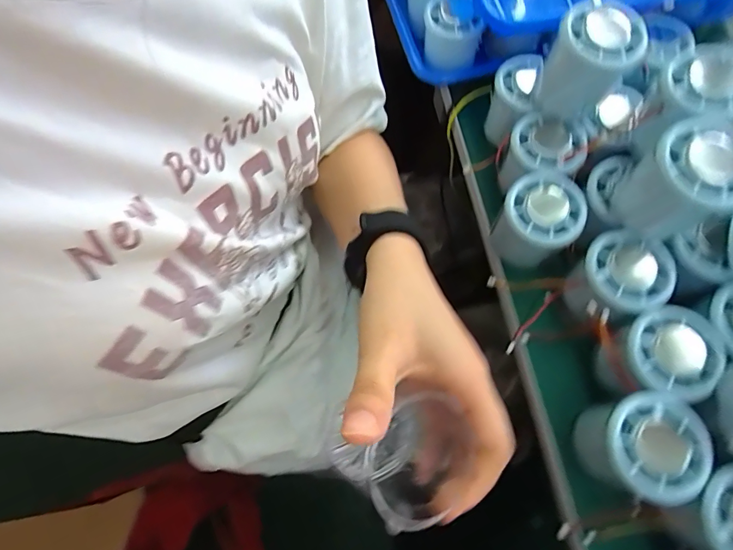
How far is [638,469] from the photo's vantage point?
23.4 centimetres

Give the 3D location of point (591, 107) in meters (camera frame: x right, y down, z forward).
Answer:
(0.172, -0.128, 0.314)

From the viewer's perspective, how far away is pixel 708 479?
23.0 centimetres

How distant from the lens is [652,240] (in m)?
0.292

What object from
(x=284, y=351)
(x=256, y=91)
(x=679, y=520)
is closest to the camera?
(x=256, y=91)

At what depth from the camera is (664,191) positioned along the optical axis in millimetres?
257

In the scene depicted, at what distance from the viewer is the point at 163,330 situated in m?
0.205

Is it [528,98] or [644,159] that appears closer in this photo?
[644,159]

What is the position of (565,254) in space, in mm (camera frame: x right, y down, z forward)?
(159, -16, 324)

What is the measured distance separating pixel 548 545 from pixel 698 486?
2.254 ft

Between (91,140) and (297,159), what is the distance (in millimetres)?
133

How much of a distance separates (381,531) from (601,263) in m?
0.876

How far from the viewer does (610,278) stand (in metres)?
0.277

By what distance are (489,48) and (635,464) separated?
1.218 ft

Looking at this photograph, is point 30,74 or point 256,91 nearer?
point 30,74

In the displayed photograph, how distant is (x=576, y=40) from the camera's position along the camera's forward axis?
27.6 cm

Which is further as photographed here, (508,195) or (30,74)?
(508,195)

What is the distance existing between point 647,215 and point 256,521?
0.899 m

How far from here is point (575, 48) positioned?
27.8cm

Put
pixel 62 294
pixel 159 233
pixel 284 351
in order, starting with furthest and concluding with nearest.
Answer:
pixel 284 351
pixel 159 233
pixel 62 294

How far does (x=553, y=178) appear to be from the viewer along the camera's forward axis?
1.004 ft

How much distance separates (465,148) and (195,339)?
0.971ft

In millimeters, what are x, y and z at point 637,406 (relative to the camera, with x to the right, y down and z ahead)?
(163, 80, 244)
